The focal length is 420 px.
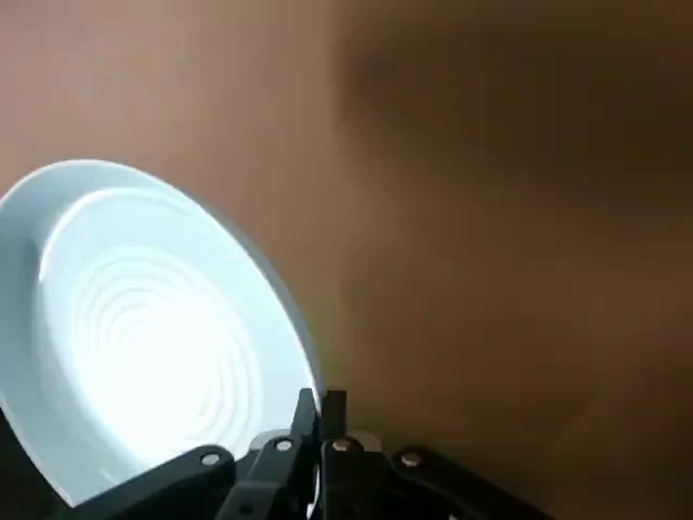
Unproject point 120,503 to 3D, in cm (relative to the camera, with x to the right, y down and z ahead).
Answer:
(-4.7, 5.0, 8.7)

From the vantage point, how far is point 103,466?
19.9 centimetres

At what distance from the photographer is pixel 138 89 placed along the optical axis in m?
0.29

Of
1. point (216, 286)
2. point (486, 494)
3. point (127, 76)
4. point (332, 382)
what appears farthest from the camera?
point (332, 382)

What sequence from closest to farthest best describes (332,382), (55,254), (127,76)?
(55,254), (127,76), (332,382)

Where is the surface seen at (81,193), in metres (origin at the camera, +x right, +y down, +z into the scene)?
(-0.105, -0.027, 0.164)

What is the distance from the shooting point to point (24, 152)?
0.37m

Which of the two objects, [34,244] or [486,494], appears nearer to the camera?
[486,494]

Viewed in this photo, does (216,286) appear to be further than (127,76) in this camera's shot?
No

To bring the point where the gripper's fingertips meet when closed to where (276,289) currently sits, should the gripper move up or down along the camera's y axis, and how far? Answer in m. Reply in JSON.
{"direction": "up", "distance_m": 0.045}

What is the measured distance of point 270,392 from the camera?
0.551ft

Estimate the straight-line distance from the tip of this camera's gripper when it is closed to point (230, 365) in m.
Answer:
0.04

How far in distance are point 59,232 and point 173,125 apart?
0.494 feet

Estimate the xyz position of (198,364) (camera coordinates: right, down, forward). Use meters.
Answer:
(-0.063, 0.044, 0.177)

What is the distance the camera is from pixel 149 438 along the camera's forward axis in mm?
199

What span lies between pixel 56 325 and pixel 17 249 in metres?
0.04

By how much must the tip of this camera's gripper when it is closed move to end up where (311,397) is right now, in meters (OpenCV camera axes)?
(-0.004, -0.010, -0.016)

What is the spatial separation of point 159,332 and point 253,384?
0.05m

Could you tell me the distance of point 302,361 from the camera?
15.3cm

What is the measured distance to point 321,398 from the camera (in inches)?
5.38

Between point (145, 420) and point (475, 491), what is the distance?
0.542ft

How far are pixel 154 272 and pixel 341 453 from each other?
0.11 metres

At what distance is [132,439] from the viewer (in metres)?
0.20

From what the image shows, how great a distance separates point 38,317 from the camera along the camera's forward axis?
19.3 cm

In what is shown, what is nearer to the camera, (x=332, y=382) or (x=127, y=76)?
(x=127, y=76)

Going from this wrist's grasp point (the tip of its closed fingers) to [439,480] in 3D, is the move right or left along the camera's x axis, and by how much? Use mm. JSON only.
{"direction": "right", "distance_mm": 29}

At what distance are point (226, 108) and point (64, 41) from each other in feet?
0.40
